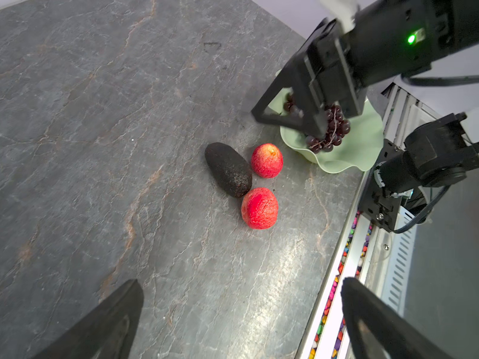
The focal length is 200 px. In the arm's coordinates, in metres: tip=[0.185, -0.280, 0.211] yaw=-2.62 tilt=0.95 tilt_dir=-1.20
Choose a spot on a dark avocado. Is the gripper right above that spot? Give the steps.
Dark avocado: pixel (230, 168)
Going straight down, the gripper lands at: (203, 288)
Error right in the picture ~ 0.026 m
Error up in the picture ~ 0.143 m
Picture right, in the arm's axes = (cos(yaw), sin(yaw)) = (cos(-2.62), sin(-2.62)) = (-0.867, -0.498)
Picture up, in the arm's axes = (-sin(yaw), cos(yaw)) = (0.498, -0.867)
Move = error right * picture right + error up * picture up = 0.026 * (-0.867, -0.498) + 0.143 * (0.498, -0.867) = (0.049, -0.137) m
Target = tip + move = (0.185, -0.280) + (0.049, -0.137) = (0.234, -0.417) m
Length of the move = sqrt(0.049**2 + (-0.137)**2) = 0.145 m
Lined up (within 0.02 m)? 0.145 >= 0.02, so no
